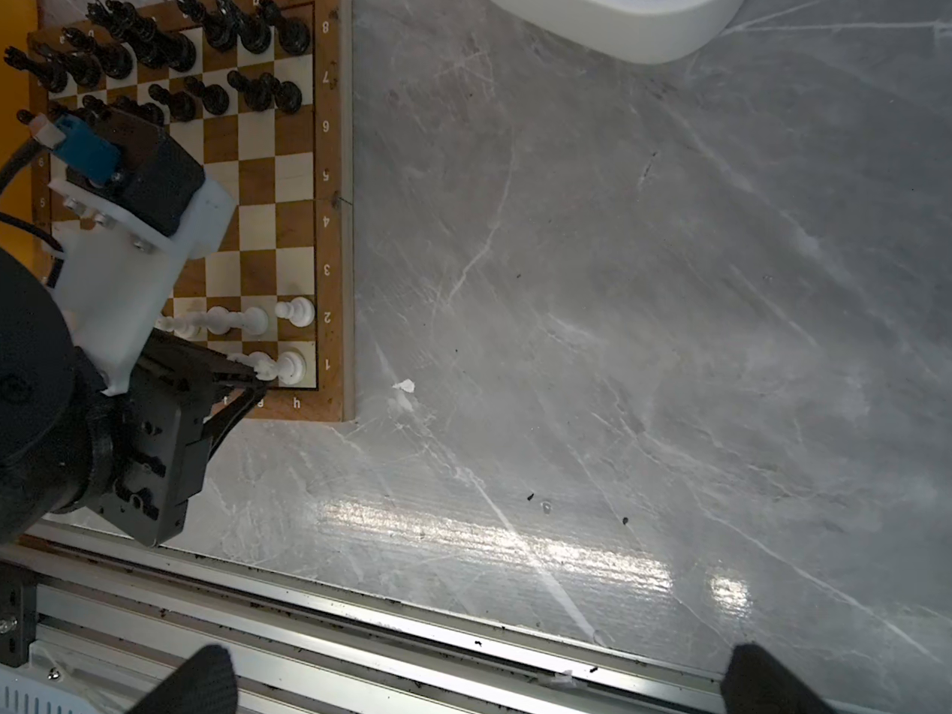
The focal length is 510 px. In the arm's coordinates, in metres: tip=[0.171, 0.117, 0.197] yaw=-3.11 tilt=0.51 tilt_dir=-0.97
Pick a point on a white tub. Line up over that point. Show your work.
White tub: pixel (642, 4)
Going straight down, the gripper lands at: (573, 467)
Offset right in the image ≈ 0.033 m
Offset up in the image ≈ 0.181 m
Image right, in the arm's axes = (cos(yaw), sin(yaw)) = (cos(-3.11), sin(-3.11)) = (-1.000, -0.032)
Image up, in the arm's axes = (-sin(yaw), cos(yaw)) = (0.032, -1.000)
Move = offset right × image right + offset up × image up = 0.033 × (-1.000, -0.032) + 0.181 × (0.032, -1.000) = (-0.027, -0.182) m
Goal = tip + move = (0.171, 0.117) + (-0.027, -0.182) = (0.144, -0.065) m
Distance to move = √((-0.027)² + (-0.182)²) = 0.184 m
Lined up already (within 0.02 m)? 0.184 ≥ 0.02, so no
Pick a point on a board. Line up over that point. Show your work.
Board: pixel (277, 157)
Going straight down, the gripper lands at: (573, 467)
Offset right in the image ≈ -0.169 m
Offset up in the image ≈ 0.166 m
Image right, in the arm's axes = (cos(yaw), sin(yaw)) = (cos(-3.11), sin(-3.11)) = (-1.000, -0.032)
Image up, in the arm's axes = (-sin(yaw), cos(yaw)) = (0.032, -1.000)
Move = offset right × image right + offset up × image up = -0.169 × (-1.000, -0.032) + 0.166 × (0.032, -1.000) = (0.174, -0.161) m
Goal = tip + move = (0.171, 0.117) + (0.174, -0.161) = (0.345, -0.044) m
Distance to move = √(0.174² + (-0.161)²) = 0.237 m
Lined up already (within 0.02 m)? 0.237 ≥ 0.02, so no
